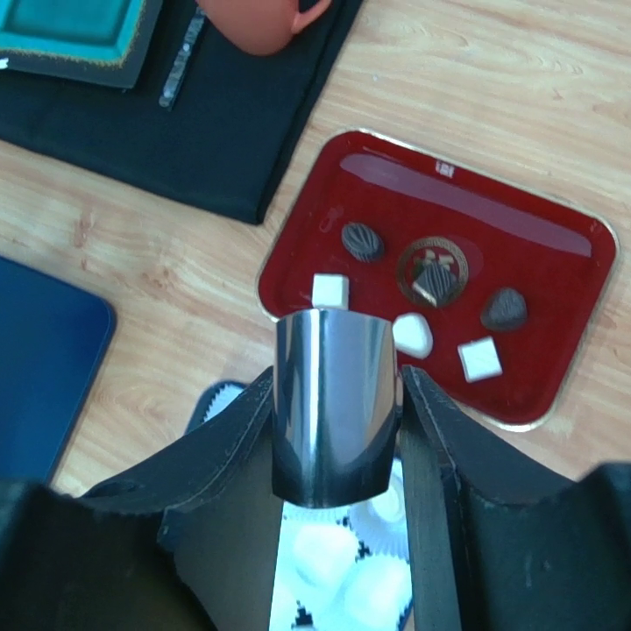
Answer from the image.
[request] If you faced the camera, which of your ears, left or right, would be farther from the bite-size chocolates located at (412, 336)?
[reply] right
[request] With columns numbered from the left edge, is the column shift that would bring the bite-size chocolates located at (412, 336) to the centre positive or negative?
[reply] negative
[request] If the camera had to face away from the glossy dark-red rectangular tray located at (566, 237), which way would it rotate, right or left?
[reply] left
